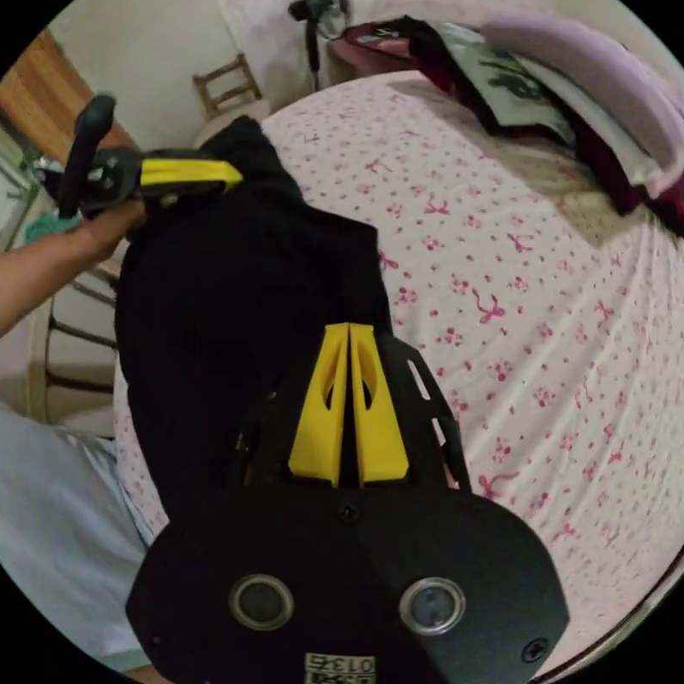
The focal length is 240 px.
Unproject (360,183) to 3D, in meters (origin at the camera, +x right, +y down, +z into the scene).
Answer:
(0.020, -0.168, 0.221)

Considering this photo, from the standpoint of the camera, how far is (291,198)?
0.200 m

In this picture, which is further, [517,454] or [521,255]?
[521,255]

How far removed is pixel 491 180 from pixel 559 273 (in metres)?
0.128

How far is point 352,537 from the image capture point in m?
0.042

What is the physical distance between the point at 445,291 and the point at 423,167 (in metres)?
0.158

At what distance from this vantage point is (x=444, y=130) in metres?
0.228

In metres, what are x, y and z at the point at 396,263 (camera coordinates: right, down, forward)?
(0.046, -0.066, 0.192)

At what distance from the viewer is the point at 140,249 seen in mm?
210

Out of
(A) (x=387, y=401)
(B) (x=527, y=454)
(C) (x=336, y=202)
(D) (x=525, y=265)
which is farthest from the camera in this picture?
(C) (x=336, y=202)

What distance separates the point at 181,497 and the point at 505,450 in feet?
0.887

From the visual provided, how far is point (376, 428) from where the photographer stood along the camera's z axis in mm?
71

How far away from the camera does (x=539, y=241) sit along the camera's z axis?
0.174m

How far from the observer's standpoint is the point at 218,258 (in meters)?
0.193

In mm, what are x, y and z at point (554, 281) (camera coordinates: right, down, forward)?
(196, -53, 163)

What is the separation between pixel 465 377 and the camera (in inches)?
6.39

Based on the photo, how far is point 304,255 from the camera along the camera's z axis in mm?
190

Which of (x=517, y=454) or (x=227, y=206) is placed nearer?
(x=517, y=454)

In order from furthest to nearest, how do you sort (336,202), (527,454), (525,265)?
(336,202) → (525,265) → (527,454)

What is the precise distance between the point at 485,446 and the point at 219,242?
282 millimetres

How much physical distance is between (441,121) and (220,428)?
0.456 meters

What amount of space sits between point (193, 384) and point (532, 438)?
27.6 cm
